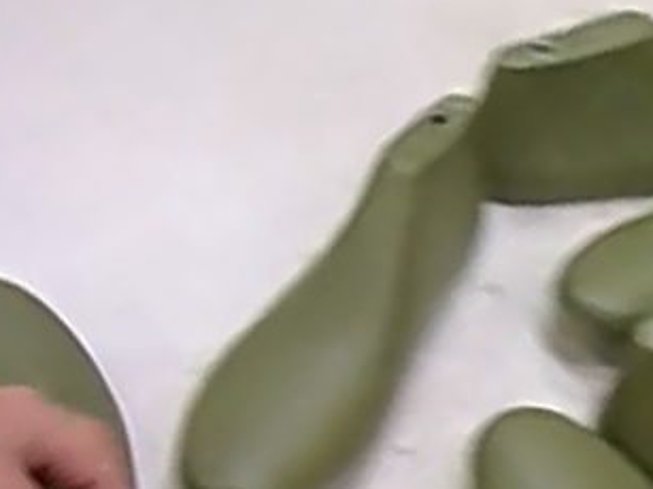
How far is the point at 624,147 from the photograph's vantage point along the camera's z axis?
789 millimetres

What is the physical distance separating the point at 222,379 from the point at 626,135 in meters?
0.278

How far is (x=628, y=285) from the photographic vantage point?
28.30 inches

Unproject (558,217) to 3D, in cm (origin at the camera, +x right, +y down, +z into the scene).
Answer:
(12.7, -1.5, 79.0)

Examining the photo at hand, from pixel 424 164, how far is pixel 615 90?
140mm

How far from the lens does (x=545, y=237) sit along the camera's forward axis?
775 millimetres

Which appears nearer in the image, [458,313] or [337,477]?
[337,477]

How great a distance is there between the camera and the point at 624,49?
76.5 centimetres

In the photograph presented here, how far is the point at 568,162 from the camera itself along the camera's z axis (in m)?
0.792

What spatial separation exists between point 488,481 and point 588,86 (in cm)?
25.1

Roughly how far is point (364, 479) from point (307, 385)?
0.051 m

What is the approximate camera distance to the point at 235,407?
640 millimetres

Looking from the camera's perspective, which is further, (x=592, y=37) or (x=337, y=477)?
(x=592, y=37)

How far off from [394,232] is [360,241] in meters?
0.017

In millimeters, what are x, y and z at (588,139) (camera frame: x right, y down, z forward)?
(143, -58, 785)

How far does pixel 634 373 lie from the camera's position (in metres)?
0.623

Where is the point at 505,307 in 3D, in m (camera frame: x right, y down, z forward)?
(0.093, 0.032, 0.745)

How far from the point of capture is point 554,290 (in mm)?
734

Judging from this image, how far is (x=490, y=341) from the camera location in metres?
0.733

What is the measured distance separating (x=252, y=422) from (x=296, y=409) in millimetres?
22
